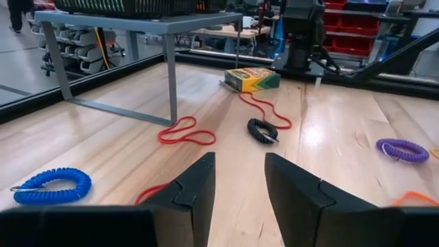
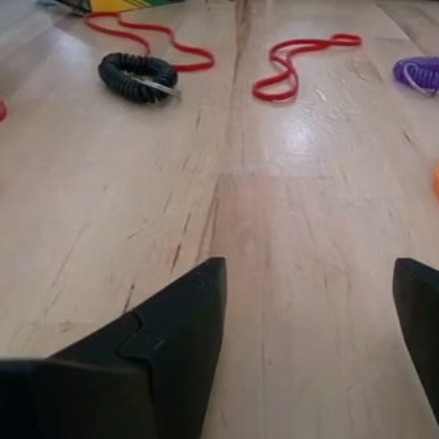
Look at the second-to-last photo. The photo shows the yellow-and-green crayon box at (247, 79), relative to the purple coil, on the left.
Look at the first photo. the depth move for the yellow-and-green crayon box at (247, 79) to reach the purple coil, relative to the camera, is closer
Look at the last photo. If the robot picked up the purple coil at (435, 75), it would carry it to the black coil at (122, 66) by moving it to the left in the frame.
